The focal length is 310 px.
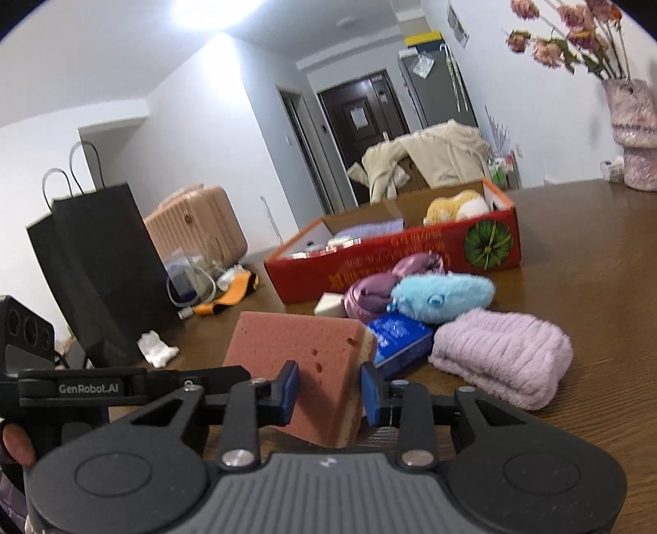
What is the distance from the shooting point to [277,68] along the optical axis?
312.3 cm

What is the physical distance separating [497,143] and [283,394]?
2.581 metres

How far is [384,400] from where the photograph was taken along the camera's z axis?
0.097m

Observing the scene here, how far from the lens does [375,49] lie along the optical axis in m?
3.475

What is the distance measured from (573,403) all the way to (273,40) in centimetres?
419.7

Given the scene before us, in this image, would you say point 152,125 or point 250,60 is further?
point 152,125

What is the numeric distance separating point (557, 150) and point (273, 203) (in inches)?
100.55

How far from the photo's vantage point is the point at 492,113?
172.0 cm

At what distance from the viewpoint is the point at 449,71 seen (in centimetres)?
217.6

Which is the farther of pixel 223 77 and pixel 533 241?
pixel 223 77

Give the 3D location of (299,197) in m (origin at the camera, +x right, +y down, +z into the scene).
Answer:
(-0.334, -1.073, 3.162)

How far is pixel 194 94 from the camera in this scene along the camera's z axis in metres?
2.512

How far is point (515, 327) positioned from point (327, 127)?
4.946 meters

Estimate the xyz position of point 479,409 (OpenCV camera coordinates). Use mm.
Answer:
(46, 35, 82)

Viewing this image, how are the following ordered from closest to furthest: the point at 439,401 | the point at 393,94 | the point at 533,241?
the point at 439,401
the point at 533,241
the point at 393,94

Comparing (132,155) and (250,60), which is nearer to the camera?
(250,60)

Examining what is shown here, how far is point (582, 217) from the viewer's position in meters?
0.352

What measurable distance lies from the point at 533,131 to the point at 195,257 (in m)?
1.593

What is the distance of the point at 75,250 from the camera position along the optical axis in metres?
0.373

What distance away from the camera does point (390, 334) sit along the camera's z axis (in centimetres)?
24.3

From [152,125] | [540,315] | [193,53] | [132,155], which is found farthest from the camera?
[132,155]

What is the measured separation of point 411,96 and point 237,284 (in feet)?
9.535

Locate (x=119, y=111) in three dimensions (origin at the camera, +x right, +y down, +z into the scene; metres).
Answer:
(-2.409, -2.125, 2.369)
